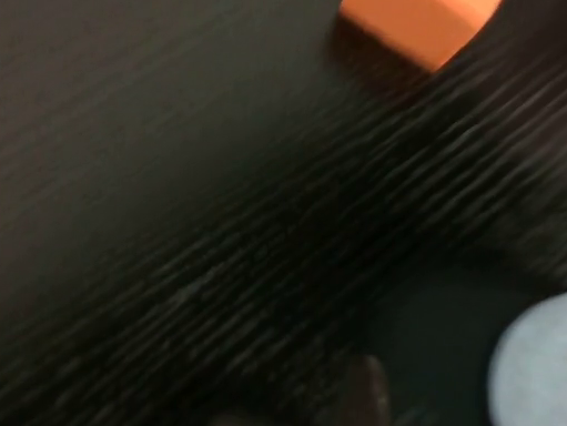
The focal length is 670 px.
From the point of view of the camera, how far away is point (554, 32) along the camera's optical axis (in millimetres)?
232

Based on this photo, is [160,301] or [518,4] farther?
[518,4]

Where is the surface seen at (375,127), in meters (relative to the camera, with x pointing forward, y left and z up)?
(0.216, -0.029, 0.028)

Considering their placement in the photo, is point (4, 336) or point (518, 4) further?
point (518, 4)

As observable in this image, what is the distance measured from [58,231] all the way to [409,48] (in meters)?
0.122

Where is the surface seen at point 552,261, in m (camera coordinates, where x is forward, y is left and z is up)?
(0.214, -0.086, -0.015)

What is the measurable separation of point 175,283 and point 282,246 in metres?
0.033

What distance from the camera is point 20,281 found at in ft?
0.632

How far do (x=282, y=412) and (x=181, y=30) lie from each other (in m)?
0.155

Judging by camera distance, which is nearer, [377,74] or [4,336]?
[4,336]

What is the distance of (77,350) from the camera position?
19.0 cm

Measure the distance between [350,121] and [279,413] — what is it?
0.455 feet

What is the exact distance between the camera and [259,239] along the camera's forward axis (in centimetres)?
20.3

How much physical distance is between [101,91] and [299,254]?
7.7 cm

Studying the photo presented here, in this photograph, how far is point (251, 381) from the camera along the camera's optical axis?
0.636 ft

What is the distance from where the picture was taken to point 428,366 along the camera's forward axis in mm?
201

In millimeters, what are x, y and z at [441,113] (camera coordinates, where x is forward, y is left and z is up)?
(220, -51, 32)

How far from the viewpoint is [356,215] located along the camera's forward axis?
8.21 inches

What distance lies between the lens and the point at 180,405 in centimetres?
19.0

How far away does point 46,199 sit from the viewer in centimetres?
19.9
